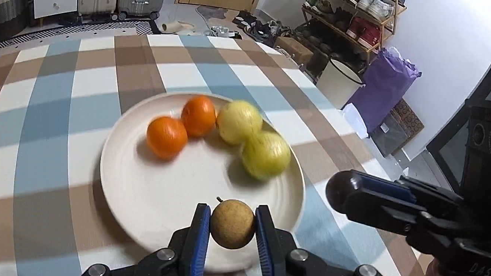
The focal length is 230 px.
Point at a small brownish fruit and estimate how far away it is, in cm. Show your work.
Position in the image: (231, 220)
Edge pixels: (230, 249), (234, 199)
Apparent size = √((234 − 230)² + (249 − 199)²) = 50 px
Physical size ≈ 2.8 cm
Distance = focal length × physical size / apparent size = 230 × 2.8 / 50 = 12.9 cm
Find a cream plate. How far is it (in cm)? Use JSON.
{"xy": [153, 197], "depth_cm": 24.0}
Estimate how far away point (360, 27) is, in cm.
141.9
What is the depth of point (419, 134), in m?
1.438
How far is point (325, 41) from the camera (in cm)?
181.4
